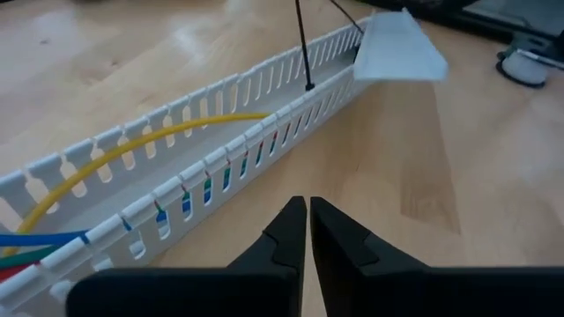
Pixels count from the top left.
The range from the camera to the channel @ (189, 141) is twenty centimetres.
The range from the camera to the spot at (247, 86) is twenty-one centimetres.
The range from the camera to the spot at (30, 248) is thirteen centimetres.
The range from the camera to the spot at (268, 92) is twenty-four centimetres.
The range from the camera to the spot at (525, 64) is thirty-nine centimetres.
The range from the camera to the spot at (329, 265) is eight centimetres.
Looking through the camera, the spot at (177, 172) is about nineteen centimetres away.
